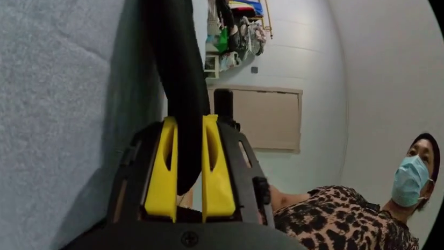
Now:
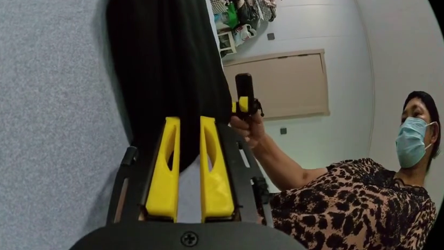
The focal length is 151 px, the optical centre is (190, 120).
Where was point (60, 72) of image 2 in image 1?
moved
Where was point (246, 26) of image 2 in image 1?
[234, 53]
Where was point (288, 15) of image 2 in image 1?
[275, 54]
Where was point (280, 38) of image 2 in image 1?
[263, 73]
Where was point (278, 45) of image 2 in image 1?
[260, 79]
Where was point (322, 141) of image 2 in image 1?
[290, 178]
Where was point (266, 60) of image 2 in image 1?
[245, 91]
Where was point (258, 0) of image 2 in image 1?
[250, 33]
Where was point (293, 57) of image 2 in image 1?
[272, 93]
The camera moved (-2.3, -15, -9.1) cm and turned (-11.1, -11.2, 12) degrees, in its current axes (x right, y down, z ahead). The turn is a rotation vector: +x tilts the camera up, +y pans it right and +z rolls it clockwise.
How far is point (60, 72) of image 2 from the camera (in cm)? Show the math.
Match in image 1: it moved, so can't triangulate
Depth by eye ≈ 7.7 cm
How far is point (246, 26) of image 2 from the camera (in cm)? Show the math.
Match in image 1: (234, 53)
Lens distortion: too large to triangulate
Depth by eye ≈ 144.6 cm
